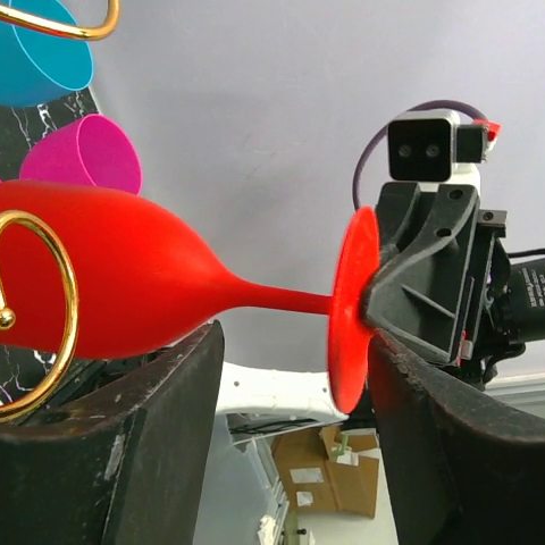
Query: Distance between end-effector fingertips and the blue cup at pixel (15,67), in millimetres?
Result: 344 millimetres
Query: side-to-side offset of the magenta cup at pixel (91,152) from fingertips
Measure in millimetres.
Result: 200 millimetres to the left
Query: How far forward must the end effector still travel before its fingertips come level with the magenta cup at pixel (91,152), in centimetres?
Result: 28.2 centimetres
